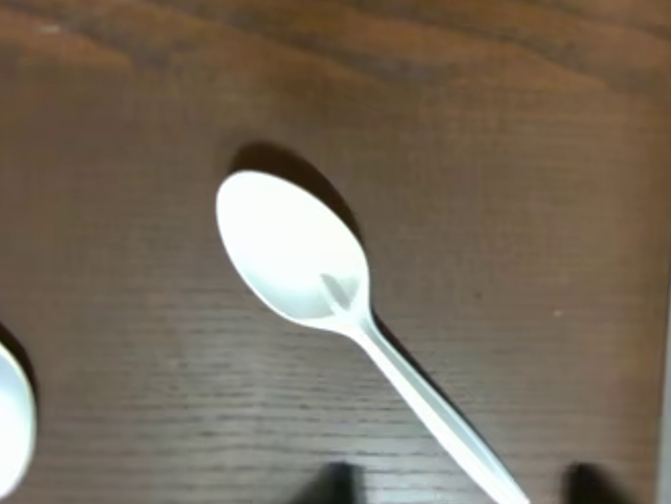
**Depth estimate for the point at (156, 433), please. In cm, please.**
25.1 cm

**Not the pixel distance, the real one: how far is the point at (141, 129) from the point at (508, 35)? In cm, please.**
12.8 cm

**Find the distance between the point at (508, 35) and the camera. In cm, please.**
22.6 cm

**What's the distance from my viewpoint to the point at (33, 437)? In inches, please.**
9.8 in

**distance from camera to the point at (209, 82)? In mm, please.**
229 mm

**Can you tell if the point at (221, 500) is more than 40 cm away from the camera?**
No

